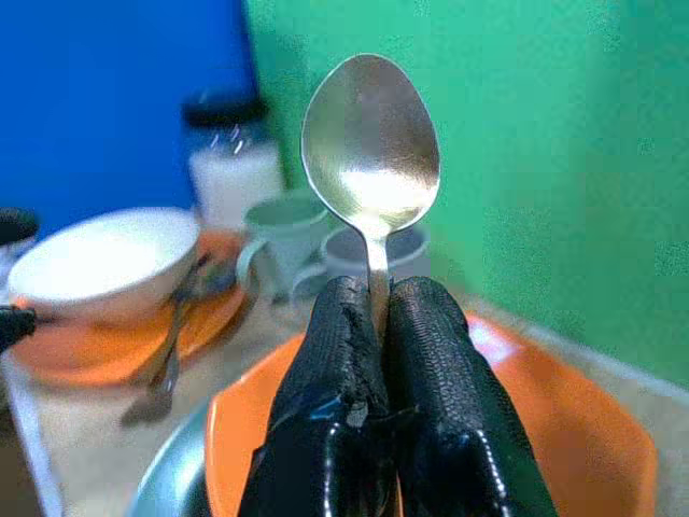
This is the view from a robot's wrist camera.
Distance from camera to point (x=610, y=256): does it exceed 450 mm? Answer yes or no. No.
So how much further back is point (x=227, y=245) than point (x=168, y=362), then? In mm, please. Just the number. 144
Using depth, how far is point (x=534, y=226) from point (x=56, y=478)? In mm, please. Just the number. 360
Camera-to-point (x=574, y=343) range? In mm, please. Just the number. 321
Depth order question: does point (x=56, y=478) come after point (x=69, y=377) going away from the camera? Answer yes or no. No.
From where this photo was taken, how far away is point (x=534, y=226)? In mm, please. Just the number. 308
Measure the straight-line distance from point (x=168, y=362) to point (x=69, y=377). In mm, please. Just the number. 70
